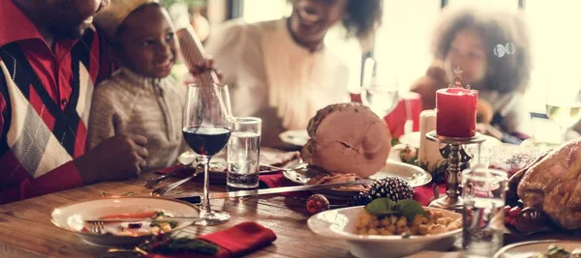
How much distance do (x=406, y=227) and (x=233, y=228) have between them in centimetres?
28

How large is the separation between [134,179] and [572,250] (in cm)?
96

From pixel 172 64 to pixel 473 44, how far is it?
158 centimetres

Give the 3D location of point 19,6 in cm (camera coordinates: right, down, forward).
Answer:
(-71, -32, 215)

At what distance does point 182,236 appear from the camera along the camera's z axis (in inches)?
53.0

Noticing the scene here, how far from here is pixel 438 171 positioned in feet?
6.04

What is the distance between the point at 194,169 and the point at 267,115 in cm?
190

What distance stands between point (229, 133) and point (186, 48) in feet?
3.82

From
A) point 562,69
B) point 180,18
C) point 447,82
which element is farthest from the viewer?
point 180,18

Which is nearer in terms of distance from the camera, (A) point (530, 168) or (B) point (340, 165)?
(A) point (530, 168)

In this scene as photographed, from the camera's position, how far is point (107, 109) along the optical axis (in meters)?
2.34

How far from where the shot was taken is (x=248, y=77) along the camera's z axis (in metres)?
3.72

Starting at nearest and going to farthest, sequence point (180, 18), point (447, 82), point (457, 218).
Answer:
point (457, 218), point (447, 82), point (180, 18)

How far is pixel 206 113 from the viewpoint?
142cm

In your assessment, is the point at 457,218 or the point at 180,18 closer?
the point at 457,218

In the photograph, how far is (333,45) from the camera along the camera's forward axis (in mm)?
5457

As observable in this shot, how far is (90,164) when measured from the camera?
1.97 metres

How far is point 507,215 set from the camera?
1448 mm

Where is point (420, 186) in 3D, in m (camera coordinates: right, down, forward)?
(0.27, 0.12, 1.73)

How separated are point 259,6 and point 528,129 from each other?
277 centimetres

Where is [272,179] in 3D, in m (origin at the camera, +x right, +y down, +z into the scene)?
(-0.04, 0.11, 1.78)

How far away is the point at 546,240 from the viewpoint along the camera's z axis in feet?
4.25

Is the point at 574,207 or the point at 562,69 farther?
the point at 562,69
